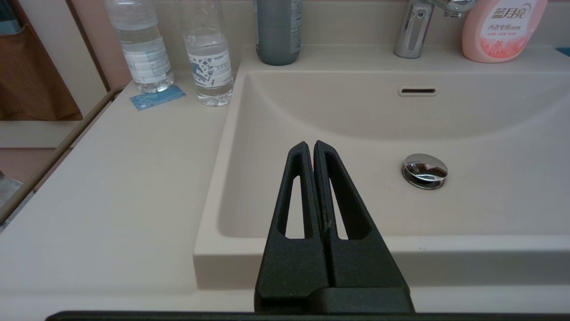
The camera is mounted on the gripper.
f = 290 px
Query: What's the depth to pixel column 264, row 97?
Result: ~0.498 m
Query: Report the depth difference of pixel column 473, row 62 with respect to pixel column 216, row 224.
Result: ~0.274 m
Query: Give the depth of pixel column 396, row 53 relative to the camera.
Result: ~0.535 m
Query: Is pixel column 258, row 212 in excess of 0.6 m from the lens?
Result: no
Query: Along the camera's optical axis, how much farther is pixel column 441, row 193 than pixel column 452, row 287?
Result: ~0.173 m
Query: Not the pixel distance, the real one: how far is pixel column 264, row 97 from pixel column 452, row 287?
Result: ~0.378 m
